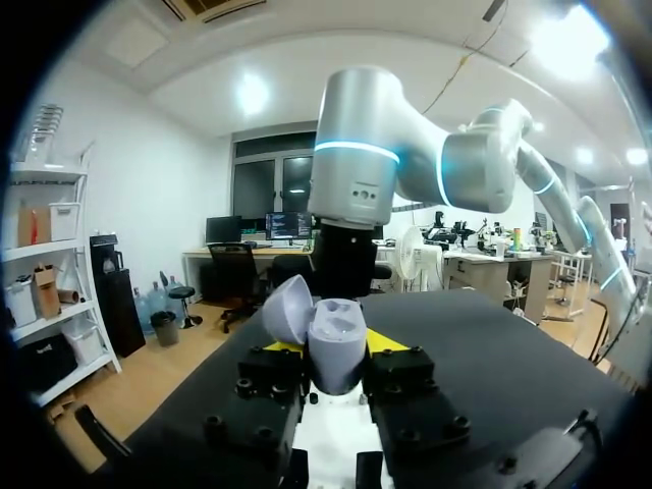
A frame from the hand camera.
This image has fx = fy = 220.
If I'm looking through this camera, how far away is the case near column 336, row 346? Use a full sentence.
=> Relative to the camera, the case near column 336, row 346 sits at a depth of 0.08 m.
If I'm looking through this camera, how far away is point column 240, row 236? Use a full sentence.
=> Relative to the camera, point column 240, row 236 sits at a depth of 2.56 m.
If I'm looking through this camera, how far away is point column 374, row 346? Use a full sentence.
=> Relative to the camera, point column 374, row 346 sits at a depth of 0.09 m.
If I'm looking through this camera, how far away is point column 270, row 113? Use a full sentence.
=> Relative to the camera, point column 270, row 113 sits at a depth of 2.30 m.
